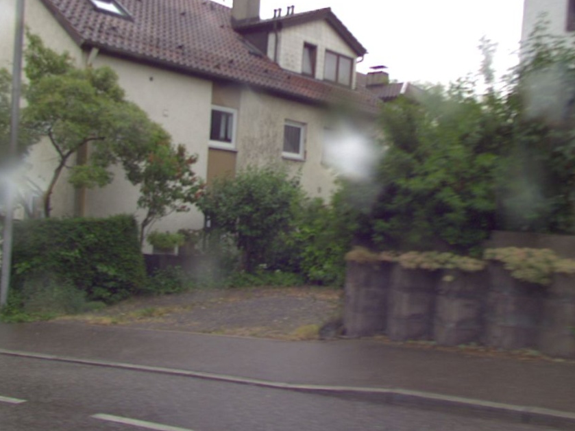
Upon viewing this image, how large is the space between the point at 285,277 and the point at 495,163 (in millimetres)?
8068

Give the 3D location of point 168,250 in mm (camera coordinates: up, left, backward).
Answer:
(-714, 2504, -14285)

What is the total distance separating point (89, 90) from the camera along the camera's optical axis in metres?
13.3

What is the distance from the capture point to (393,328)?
7.78 metres

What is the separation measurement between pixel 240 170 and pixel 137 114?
151 inches

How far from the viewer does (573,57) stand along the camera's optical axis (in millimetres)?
7388

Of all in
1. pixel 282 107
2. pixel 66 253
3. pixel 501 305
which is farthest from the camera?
pixel 282 107

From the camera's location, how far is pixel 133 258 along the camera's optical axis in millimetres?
12993

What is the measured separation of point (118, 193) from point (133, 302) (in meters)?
4.14

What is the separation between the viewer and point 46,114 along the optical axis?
12.8m

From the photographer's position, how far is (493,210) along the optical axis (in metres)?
7.92

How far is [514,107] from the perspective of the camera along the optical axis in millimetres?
8050

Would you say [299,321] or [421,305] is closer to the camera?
[421,305]

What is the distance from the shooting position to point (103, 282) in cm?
1258

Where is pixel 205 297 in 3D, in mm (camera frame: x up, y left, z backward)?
(-1576, 1639, -13496)

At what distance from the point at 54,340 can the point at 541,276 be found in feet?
26.7

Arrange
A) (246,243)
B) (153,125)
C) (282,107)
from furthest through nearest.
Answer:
(282,107), (246,243), (153,125)

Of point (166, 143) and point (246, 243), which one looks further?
point (246, 243)

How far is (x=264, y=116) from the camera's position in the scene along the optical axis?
19811 mm

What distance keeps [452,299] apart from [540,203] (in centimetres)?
134

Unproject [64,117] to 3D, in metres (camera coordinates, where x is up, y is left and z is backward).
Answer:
(1.82, 4.27, -13.02)

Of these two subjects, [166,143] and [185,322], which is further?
[166,143]

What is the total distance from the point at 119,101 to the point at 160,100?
2.47 m
